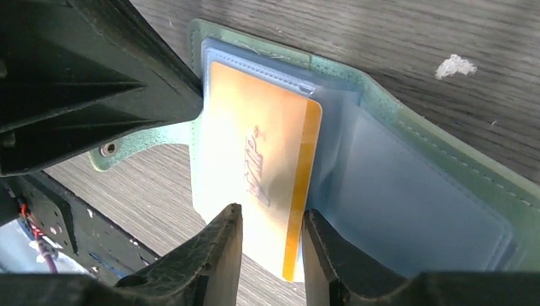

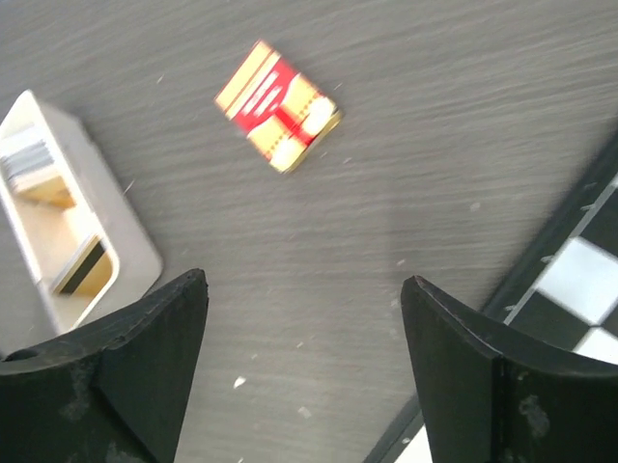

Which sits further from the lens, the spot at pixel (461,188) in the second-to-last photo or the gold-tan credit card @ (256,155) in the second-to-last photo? The gold-tan credit card @ (256,155) in the second-to-last photo.
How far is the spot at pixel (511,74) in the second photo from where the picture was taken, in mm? Approximately 278mm.
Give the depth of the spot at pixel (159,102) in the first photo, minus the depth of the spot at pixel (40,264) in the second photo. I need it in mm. -268mm.
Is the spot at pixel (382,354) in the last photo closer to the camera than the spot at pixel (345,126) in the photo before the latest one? No.
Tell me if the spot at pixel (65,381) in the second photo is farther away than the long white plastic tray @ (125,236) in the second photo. No.
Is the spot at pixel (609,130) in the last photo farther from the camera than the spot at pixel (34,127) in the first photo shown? Yes.
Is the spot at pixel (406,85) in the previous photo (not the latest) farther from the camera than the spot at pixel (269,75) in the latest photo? No.
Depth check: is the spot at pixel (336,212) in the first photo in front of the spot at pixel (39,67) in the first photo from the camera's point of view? No.
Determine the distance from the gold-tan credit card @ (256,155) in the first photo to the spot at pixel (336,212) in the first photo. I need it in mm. Approximately 38mm.
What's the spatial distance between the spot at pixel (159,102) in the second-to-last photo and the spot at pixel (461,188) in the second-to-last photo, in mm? Approximately 109mm.
